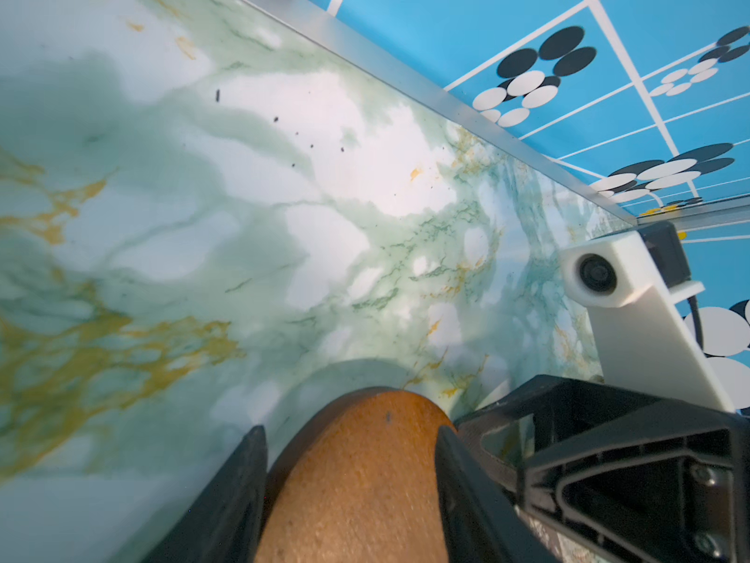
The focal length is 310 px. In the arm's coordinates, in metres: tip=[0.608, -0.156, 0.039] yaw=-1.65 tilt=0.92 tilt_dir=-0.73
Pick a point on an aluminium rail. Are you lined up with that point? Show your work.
Aluminium rail: at (440, 97)
Where the gripper would land if lowered straight down: (327, 436)
Gap right in the image ≈ 0.108 m
Gap up in the image ≈ 0.181 m
Image right, in the arm's axes = (cos(yaw), sin(yaw)) = (cos(-1.65), sin(-1.65)) = (-0.079, -0.997)
Image up, in the arm's axes = (-sin(yaw), cos(yaw)) = (0.997, -0.079)
Move = gap right × image right + gap up × image up = 0.108 × (-0.079, -0.997) + 0.181 × (0.997, -0.079) = (0.172, -0.122) m
Target = tip + move = (0.608, -0.156) + (0.172, -0.122) = (0.780, -0.278) m
Length of the move = √(0.172² + (-0.122)²) = 0.211 m
Lined up (within 0.02 m)? 0.211 ≥ 0.02, so no
